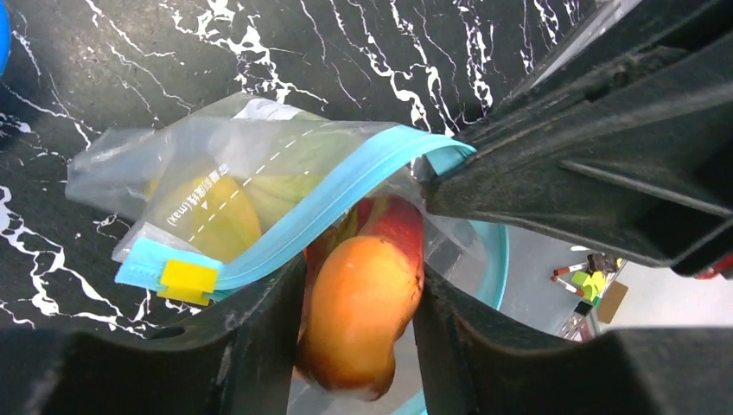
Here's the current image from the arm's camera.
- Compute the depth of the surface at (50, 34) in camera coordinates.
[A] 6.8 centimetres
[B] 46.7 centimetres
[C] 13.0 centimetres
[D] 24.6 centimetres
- [D]
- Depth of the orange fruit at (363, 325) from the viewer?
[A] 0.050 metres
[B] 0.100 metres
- [B]
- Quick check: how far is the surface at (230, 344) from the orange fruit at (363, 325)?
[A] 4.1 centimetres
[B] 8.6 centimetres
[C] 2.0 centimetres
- [A]
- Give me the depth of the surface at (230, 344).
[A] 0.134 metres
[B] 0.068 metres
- [B]
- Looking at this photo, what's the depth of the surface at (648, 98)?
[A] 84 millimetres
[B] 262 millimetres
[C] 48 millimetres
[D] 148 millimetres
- [A]
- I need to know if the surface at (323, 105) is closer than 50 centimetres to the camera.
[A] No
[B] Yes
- [B]
